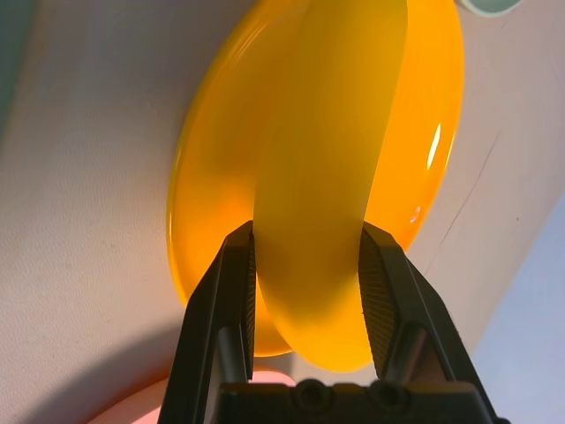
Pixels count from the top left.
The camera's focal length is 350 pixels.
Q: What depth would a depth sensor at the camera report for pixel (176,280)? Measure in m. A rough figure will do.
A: Approx. 0.14 m.
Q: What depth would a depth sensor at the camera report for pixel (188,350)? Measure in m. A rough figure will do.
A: Approx. 0.07 m.
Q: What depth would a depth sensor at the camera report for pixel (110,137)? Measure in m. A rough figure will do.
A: Approx. 0.10 m.
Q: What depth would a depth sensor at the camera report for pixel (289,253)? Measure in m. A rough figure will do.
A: Approx. 0.11 m.
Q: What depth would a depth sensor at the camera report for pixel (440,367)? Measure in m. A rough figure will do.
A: Approx. 0.07 m.
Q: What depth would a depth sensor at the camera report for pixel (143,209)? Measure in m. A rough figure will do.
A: Approx. 0.12 m.
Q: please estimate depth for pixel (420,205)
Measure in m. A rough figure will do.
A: Approx. 0.23 m.
